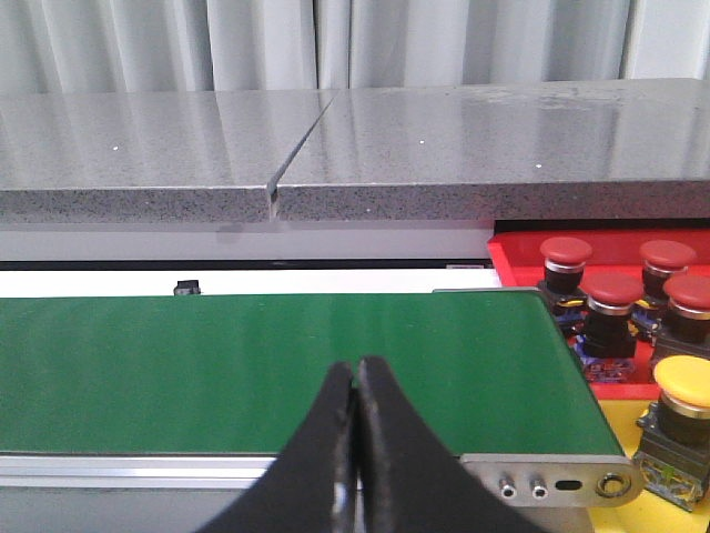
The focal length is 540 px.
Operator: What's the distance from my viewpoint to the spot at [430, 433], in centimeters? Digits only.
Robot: 8.3
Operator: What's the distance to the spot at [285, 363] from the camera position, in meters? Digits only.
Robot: 0.318
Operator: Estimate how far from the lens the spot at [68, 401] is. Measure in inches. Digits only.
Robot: 11.7
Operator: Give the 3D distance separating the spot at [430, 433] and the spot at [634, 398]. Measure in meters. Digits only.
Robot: 0.305
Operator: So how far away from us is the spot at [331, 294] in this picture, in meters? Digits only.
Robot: 0.387
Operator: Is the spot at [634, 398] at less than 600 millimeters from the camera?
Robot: Yes.
